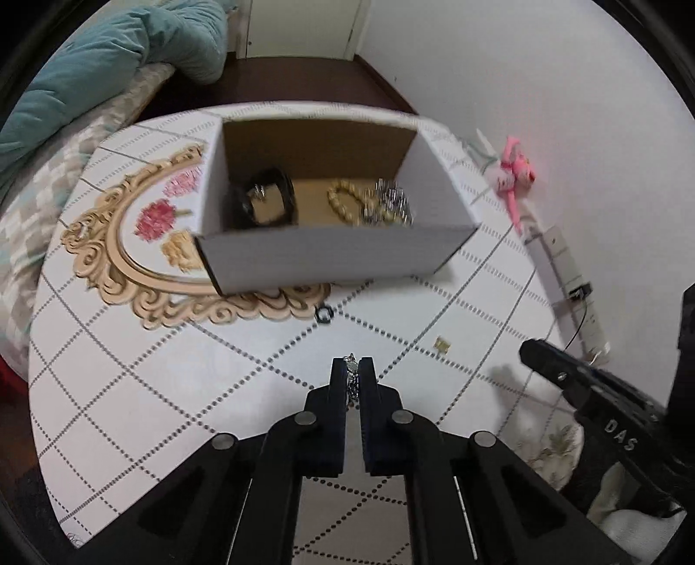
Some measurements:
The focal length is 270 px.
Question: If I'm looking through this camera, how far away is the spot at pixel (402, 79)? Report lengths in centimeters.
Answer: 112.9 centimeters

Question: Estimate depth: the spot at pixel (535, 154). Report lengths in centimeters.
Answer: 59.7 centimeters

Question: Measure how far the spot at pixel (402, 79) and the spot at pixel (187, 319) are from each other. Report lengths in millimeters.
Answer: 1631 millimeters

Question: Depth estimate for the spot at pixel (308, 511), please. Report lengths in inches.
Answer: 5.1 inches

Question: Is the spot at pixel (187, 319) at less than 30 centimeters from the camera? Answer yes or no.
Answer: yes

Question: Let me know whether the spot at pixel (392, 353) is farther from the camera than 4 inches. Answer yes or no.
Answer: yes

